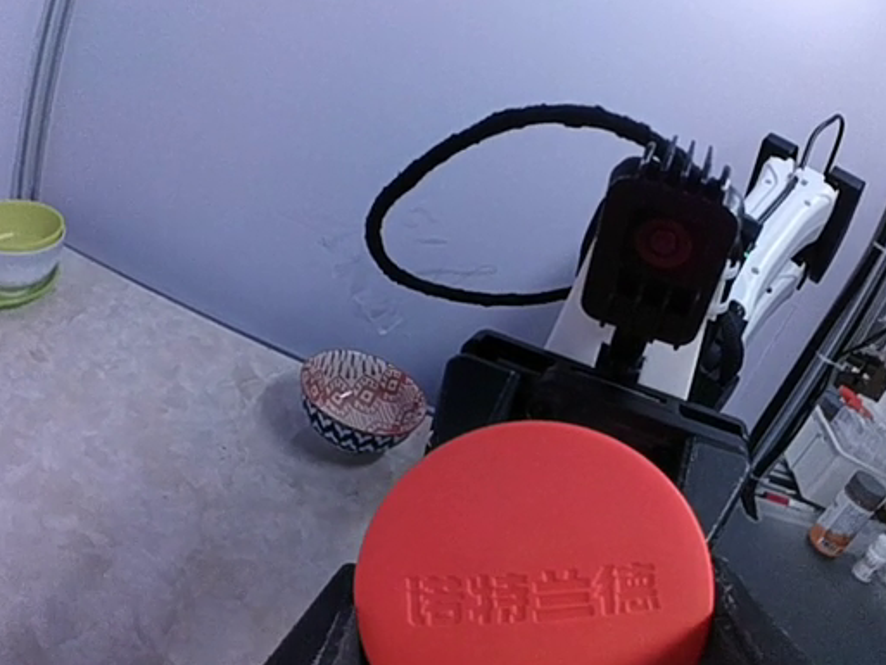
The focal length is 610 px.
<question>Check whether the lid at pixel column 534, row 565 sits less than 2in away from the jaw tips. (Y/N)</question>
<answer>Y</answer>
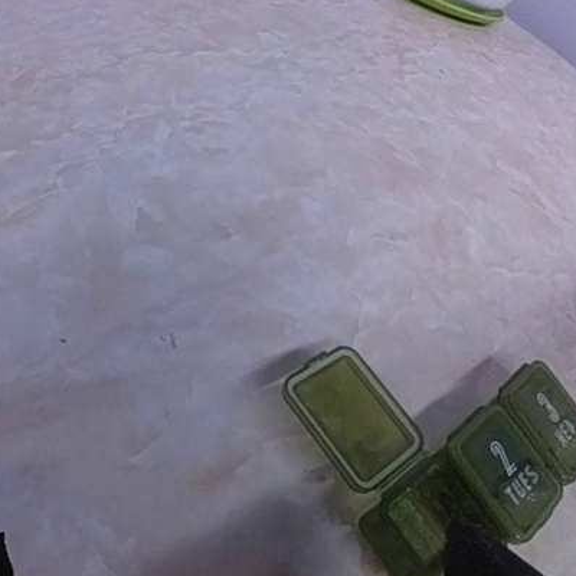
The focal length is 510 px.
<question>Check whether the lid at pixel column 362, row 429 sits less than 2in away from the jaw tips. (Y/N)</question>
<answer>N</answer>
